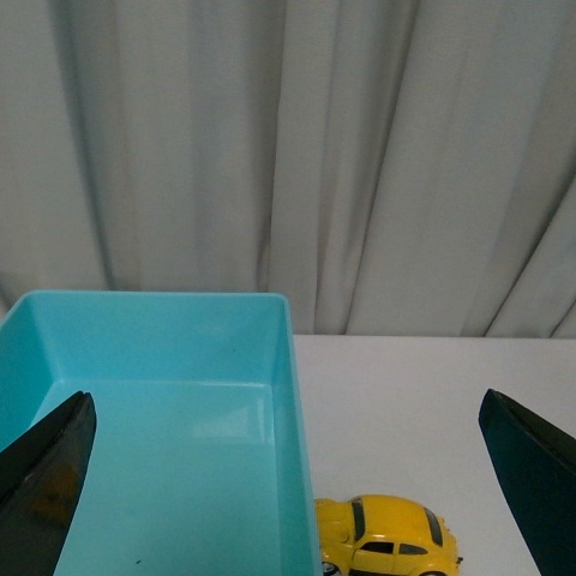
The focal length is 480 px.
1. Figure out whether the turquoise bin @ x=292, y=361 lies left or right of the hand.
right
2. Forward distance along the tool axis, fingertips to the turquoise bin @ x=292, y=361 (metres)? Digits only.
0.201
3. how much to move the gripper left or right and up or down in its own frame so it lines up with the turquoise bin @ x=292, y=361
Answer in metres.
0.031 to the right and 0.148 down
